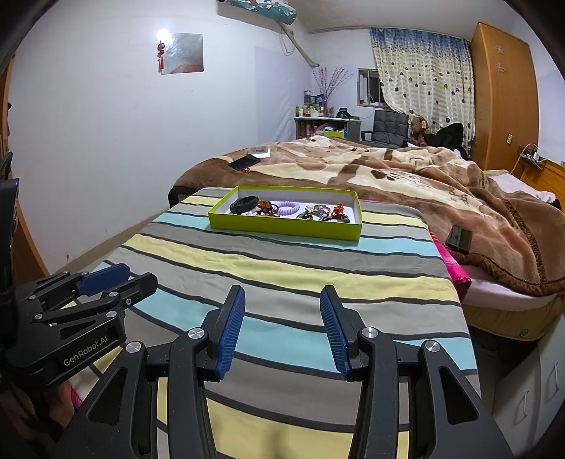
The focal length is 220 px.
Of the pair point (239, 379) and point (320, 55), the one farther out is point (320, 55).
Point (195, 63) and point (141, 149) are 84.2 cm apart.
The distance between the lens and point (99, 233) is 114.4 cm.
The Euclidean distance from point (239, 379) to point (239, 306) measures 10.8 cm.
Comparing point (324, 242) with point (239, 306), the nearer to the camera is point (239, 306).
